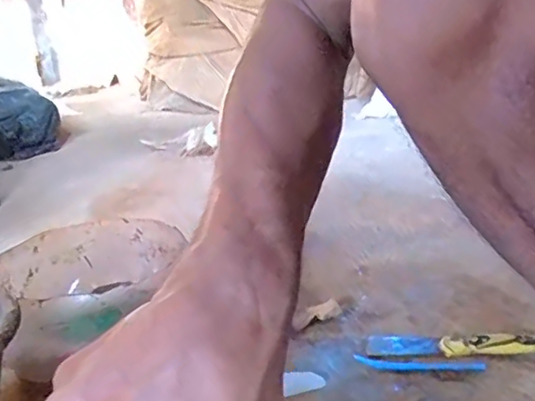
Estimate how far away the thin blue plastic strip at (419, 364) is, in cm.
61.0
